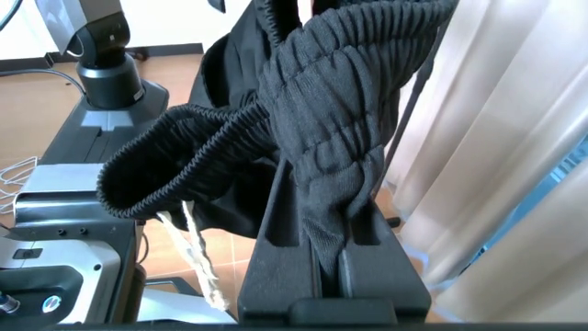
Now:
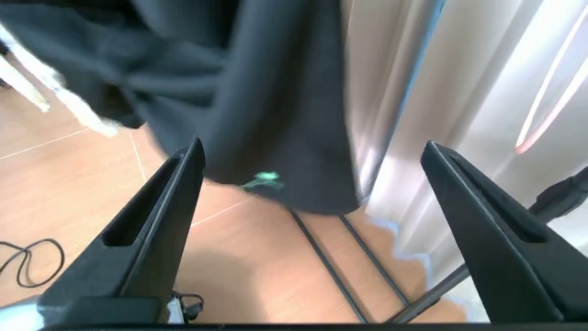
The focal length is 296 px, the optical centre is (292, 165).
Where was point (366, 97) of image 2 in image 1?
[469, 189]
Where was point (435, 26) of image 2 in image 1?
[578, 154]
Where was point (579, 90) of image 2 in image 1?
out of view
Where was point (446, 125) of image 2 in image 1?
[561, 249]
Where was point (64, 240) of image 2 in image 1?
[151, 235]
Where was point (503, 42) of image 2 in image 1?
out of view
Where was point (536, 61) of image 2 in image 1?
out of view
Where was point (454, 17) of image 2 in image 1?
out of view
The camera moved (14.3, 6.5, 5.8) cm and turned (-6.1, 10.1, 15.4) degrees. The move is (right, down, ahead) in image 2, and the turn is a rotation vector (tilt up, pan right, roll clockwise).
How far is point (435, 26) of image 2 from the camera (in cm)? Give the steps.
Same point in image 1: (578, 154)
Lens distortion: too large to triangulate
Depth by eye ≈ 62.8 cm
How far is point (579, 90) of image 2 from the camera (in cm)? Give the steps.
Same point in image 1: out of view, so can't triangulate
Depth by eye ≈ 48.1 cm
